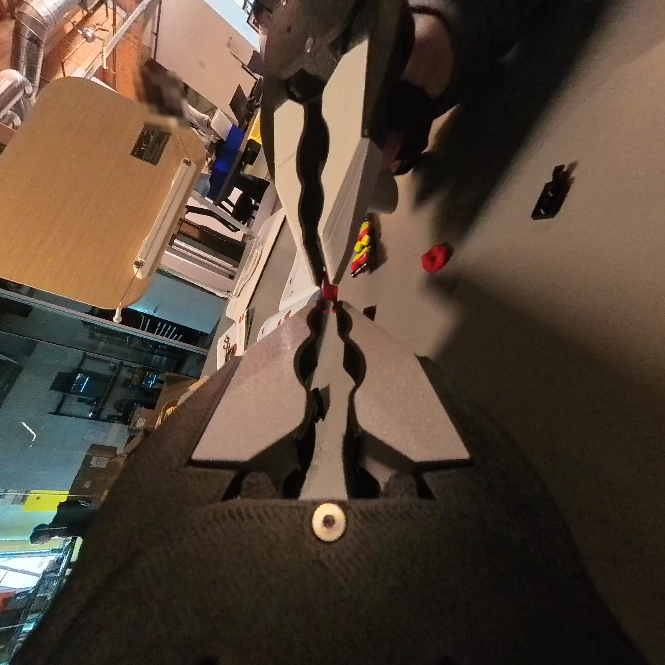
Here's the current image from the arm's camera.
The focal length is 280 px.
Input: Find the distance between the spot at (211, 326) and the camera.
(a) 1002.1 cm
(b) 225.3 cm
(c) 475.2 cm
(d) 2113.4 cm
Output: c
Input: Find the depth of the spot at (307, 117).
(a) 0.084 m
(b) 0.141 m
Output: b
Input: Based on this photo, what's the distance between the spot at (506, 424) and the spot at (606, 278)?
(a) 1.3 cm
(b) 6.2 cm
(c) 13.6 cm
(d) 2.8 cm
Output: b
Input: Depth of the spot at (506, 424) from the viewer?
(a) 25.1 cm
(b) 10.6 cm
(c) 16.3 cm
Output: b
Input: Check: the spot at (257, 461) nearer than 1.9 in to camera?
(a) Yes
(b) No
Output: b
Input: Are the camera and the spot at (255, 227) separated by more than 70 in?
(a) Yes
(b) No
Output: b
